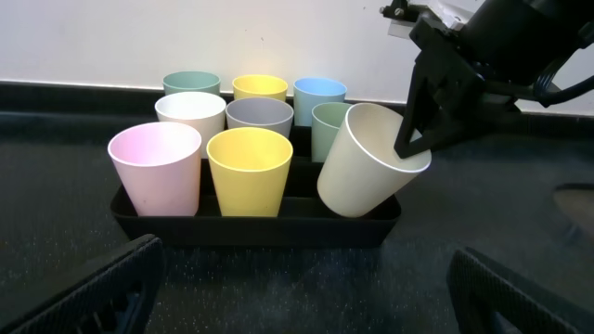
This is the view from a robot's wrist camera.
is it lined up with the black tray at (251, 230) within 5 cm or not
No.
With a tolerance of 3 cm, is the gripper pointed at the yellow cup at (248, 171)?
No.
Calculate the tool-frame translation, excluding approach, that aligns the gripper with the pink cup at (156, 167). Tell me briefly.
Shift 12.0 cm left and 3.6 cm down.
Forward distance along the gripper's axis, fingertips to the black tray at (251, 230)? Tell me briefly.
Roughly 15.5 cm.
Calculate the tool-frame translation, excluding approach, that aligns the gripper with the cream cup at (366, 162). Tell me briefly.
Go 5.0 cm right and 2.8 cm down.
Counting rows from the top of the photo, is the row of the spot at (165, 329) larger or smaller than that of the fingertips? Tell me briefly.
The row number is larger for the spot at (165, 329).
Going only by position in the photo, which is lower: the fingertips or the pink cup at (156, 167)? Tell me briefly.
The fingertips are lower in the photo.
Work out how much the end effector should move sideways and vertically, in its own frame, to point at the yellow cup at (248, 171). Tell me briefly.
It's 4.6 cm left and 4.2 cm down.
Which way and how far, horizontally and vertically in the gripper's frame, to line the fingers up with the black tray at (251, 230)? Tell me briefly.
It's 4.8 cm left and 10.6 cm down.
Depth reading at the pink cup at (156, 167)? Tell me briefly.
Maybe 24.8 cm.
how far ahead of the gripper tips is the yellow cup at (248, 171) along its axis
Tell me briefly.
Approx. 15.4 cm.
